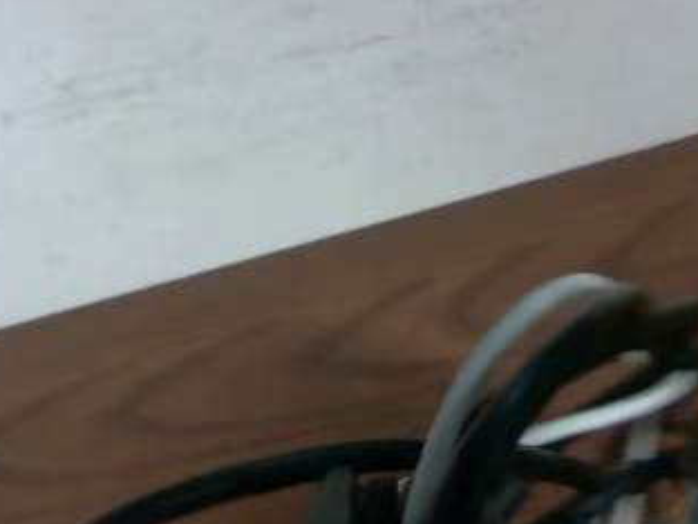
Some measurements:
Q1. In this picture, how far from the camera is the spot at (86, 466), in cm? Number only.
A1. 40.2

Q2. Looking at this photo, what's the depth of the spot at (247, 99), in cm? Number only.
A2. 43.5

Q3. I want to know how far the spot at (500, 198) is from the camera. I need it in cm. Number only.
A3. 53.1

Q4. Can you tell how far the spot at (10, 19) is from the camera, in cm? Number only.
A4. 37.3

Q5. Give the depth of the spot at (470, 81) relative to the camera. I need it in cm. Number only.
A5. 47.1

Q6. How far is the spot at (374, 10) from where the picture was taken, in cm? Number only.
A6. 42.1

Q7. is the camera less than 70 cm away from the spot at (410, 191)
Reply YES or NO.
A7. YES

